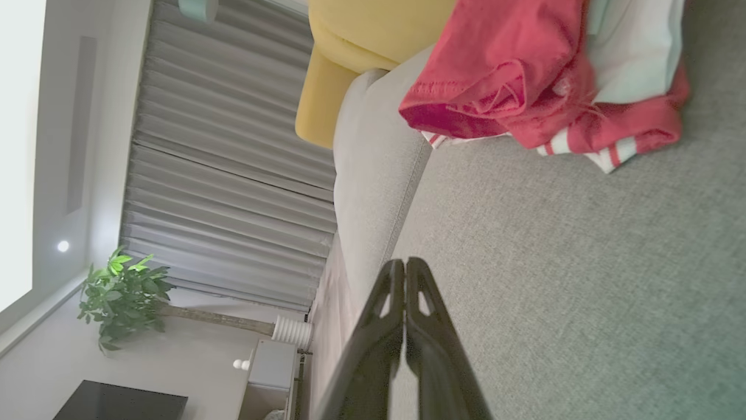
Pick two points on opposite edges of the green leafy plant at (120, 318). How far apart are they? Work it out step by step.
Actual size ≈ 73.1 cm
Edges: (114, 350), (132, 264)
Size in the image = √((132 − 114)² + (350 − 264)²) = 88 px
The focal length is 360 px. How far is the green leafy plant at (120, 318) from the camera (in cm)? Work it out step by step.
Distance from the camera = focal length × actual size / size in the image = 360 × 73.1 / 88 = 299.0 cm
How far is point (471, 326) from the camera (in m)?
0.216
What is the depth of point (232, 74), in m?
3.265
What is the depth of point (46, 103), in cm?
254.5
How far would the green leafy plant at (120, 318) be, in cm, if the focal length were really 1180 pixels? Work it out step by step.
Distance from the camera = focal length × actual size / size in the image = 1180 × 73.1 / 88 = 980.2 cm
